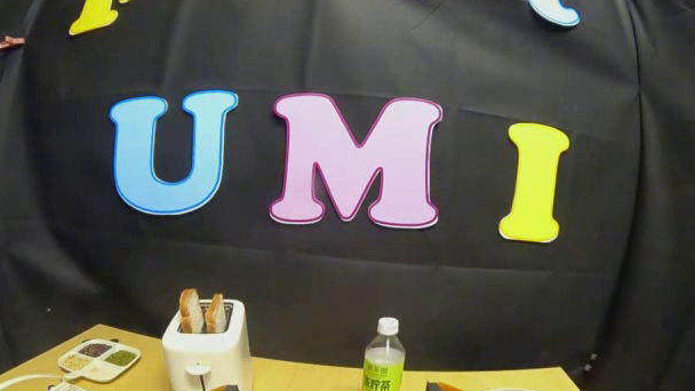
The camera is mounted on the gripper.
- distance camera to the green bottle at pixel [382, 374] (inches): 17.5
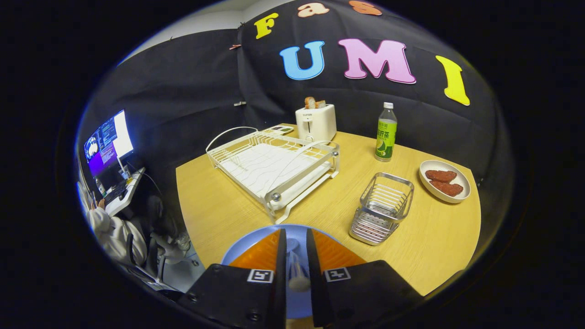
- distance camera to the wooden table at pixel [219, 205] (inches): 12.8
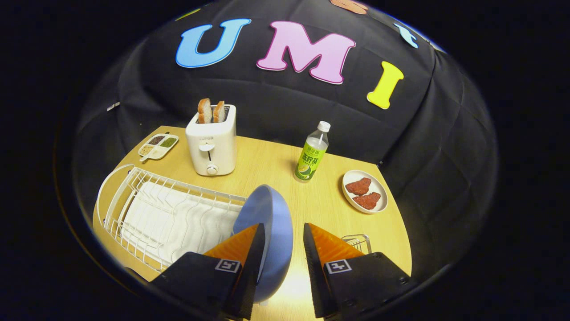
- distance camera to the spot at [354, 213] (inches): 14.7
